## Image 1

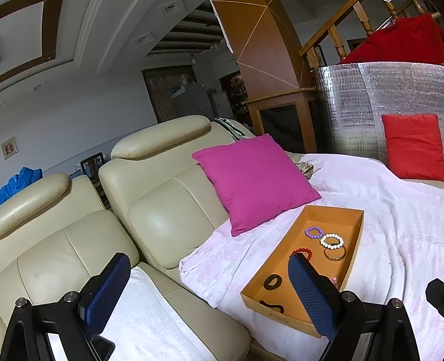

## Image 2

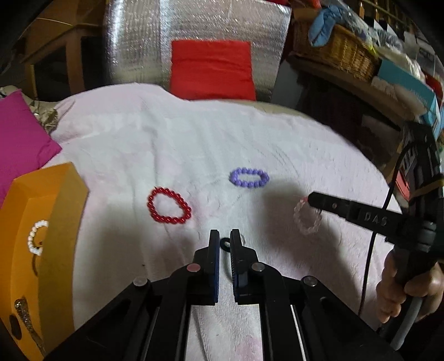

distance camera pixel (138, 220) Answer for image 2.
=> 8.0 inches.
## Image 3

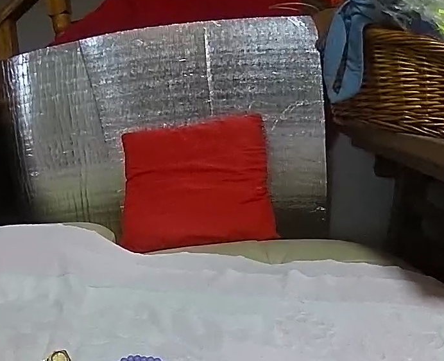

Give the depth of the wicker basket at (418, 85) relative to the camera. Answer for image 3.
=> 28.1 inches.
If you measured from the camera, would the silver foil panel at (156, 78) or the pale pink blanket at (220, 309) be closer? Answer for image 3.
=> The pale pink blanket.
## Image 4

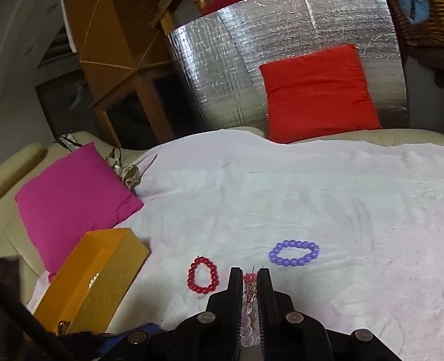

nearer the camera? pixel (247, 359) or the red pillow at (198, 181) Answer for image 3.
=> Pixel (247, 359).
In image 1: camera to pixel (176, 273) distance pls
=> 24.7 inches.
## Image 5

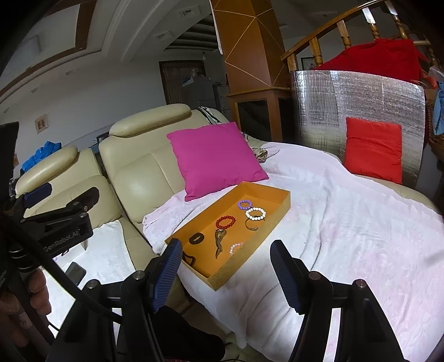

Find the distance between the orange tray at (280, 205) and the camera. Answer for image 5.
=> 18.7 inches.
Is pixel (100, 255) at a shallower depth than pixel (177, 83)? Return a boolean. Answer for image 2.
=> True
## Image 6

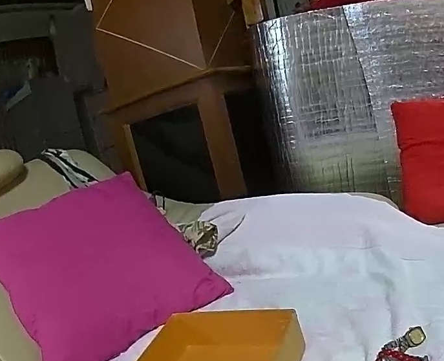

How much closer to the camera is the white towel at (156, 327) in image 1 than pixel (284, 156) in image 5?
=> 19.0 inches.
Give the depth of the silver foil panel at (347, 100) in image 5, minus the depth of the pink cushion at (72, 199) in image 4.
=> 7.4 inches.
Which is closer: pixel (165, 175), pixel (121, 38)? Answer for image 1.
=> Pixel (165, 175).
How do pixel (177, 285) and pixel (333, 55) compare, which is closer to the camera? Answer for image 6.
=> Pixel (177, 285).
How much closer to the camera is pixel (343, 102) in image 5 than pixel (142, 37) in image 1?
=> 74.6 inches.
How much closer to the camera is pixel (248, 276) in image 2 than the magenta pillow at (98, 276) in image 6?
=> 23.2 inches.
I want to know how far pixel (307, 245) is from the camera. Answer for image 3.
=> 35.2 inches.
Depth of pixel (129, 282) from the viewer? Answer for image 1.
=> 21.7 inches.
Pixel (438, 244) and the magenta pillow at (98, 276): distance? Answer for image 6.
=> 25.1 inches.
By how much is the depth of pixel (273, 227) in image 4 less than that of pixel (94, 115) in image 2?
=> 2.0 inches.
